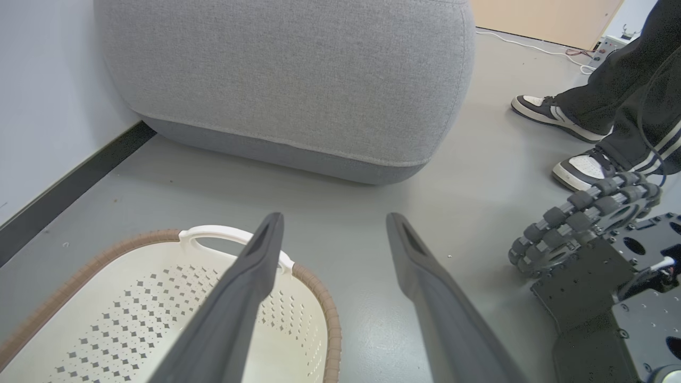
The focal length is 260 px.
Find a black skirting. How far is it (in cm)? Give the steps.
Location: (63, 186)
Edge pixels: (60, 179), (77, 199)
Size in the image = √((77 - 60)² + (199 - 179)²) = 26 px
Actual size ≈ 4.0 cm
Distance from the camera = focal length · actual size / size in the image = 260 · 4.0 / 26 = 40.0 cm
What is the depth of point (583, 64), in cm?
138.1
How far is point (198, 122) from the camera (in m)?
0.41
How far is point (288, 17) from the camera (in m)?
0.29
